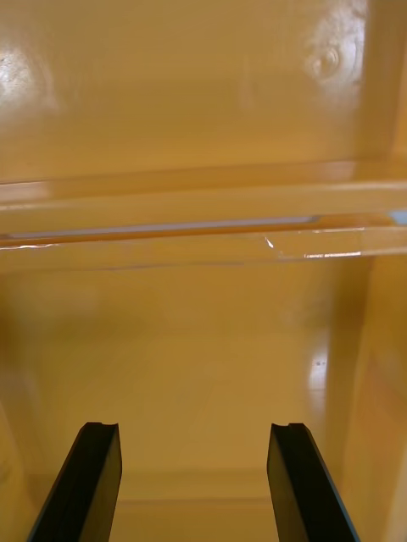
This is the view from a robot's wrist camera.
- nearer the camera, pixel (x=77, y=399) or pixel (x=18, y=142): pixel (x=18, y=142)
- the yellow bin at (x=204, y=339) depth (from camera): 259mm
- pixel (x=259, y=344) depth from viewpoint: 261mm
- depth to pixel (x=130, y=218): 161mm
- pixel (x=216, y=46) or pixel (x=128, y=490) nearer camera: pixel (x=216, y=46)
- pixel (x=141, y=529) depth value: 313mm
